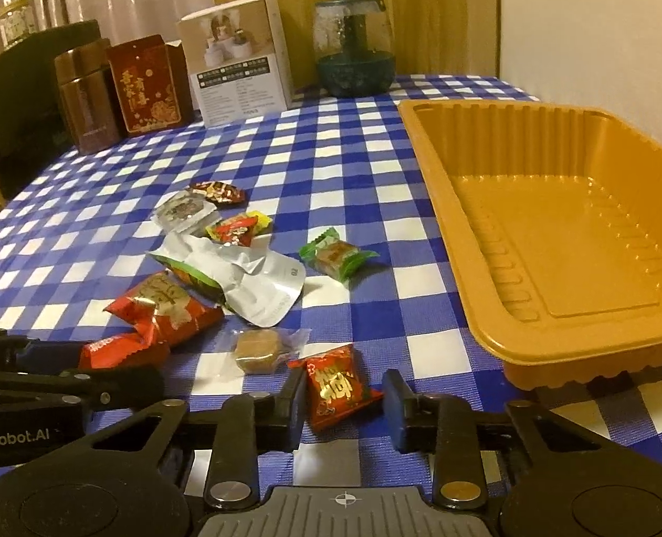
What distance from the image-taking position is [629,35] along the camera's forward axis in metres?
0.285

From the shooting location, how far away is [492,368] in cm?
17.0

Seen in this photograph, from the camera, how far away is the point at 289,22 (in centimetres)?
58.2

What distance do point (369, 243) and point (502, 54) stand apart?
1.972 ft

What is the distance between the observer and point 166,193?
38.6 centimetres

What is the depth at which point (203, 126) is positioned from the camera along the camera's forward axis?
1.890ft

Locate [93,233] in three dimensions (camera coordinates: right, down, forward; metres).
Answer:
(-0.238, -0.038, 0.342)

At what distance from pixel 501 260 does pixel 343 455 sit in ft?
0.512

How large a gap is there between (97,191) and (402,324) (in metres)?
0.424

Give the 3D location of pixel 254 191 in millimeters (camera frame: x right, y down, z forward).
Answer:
(-70, -71, 353)

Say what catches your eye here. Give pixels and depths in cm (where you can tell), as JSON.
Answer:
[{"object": "brown tin", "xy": [86, 97], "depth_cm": 52.2}, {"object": "green-wrapped candy", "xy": [338, 257], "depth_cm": 23.4}, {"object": "empty orange tray", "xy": [582, 241], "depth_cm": 23.8}, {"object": "small red candy", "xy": [337, 388], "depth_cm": 14.4}, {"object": "clear-wrapped brown sweet", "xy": [256, 348]}, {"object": "silver-green pouch", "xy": [235, 272], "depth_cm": 22.5}]

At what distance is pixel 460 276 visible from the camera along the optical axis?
0.131m

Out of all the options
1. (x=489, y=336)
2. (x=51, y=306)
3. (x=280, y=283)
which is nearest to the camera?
(x=489, y=336)

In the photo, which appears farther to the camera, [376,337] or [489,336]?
[376,337]

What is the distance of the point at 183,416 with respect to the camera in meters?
0.081

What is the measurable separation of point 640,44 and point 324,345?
44.9cm

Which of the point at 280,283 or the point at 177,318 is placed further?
the point at 280,283

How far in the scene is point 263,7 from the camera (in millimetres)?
452
